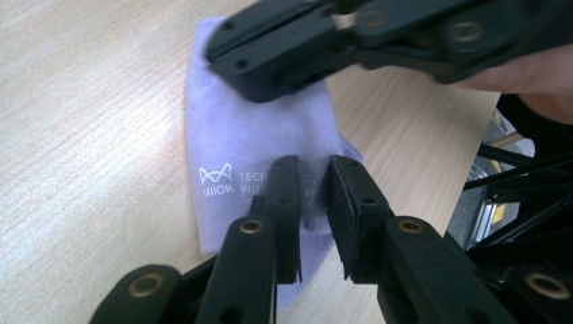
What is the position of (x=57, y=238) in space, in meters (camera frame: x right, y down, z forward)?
(-0.072, 0.024, 0.091)

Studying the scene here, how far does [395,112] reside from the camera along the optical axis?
16.8cm

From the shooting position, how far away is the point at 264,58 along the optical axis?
0.269 ft

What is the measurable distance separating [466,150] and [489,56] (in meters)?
0.137

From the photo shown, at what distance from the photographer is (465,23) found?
0.227ft

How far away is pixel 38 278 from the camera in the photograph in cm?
8.7

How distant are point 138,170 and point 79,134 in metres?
0.022

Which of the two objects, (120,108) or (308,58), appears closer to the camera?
(308,58)

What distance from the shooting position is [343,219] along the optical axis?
0.079 metres

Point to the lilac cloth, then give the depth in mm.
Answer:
(237, 142), 91 mm

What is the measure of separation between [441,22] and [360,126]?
8.3 centimetres

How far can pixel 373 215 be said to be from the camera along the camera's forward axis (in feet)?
0.225

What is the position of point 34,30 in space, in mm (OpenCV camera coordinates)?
(-86, -45, 100)

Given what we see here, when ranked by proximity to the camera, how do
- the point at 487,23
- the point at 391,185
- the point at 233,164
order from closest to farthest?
1. the point at 487,23
2. the point at 233,164
3. the point at 391,185

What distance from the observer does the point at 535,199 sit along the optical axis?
108.6cm

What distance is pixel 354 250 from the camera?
0.071m

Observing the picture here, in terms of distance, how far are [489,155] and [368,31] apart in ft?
4.098

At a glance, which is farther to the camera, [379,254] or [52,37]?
[52,37]
